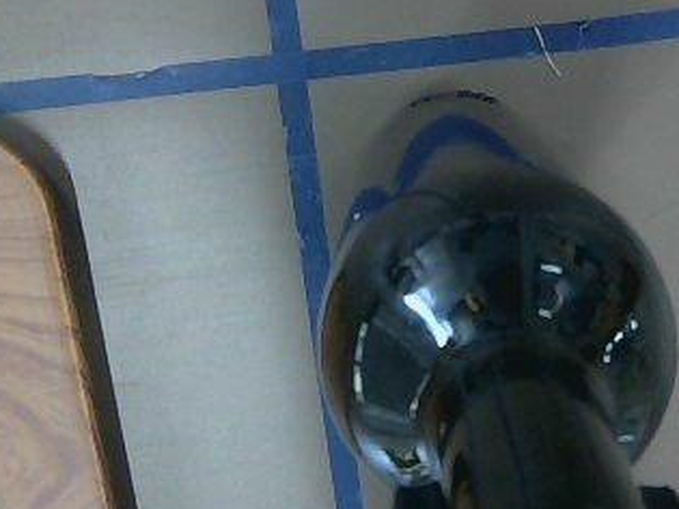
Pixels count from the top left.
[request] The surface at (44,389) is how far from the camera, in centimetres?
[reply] About 37.0 centimetres.
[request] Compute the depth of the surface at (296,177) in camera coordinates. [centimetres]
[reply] About 34.7 centimetres.
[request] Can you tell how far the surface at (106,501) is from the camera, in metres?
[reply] About 0.379 metres.
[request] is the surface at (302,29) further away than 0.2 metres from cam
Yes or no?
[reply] Yes.
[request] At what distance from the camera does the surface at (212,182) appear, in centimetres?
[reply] About 34.9 centimetres.
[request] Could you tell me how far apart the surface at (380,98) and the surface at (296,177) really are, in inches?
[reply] About 1.6 inches.
